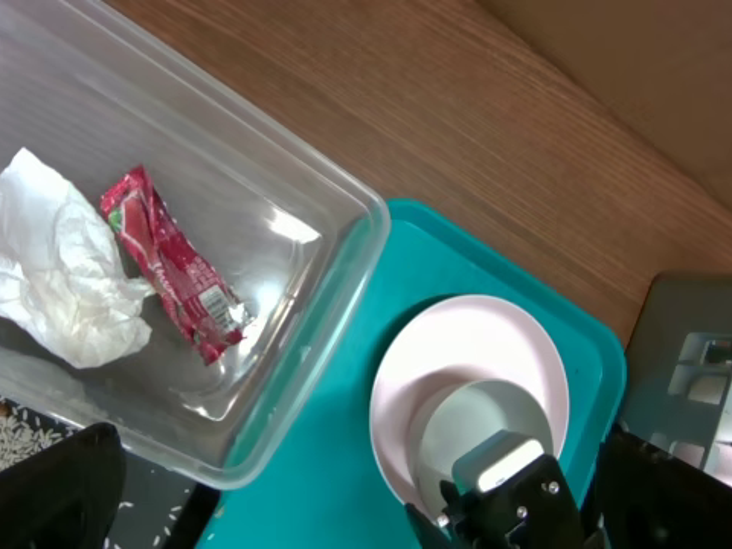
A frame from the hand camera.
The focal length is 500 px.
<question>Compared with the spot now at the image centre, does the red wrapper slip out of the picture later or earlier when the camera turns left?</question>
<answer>Later</answer>
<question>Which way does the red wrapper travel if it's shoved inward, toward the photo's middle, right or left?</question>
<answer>Right</answer>
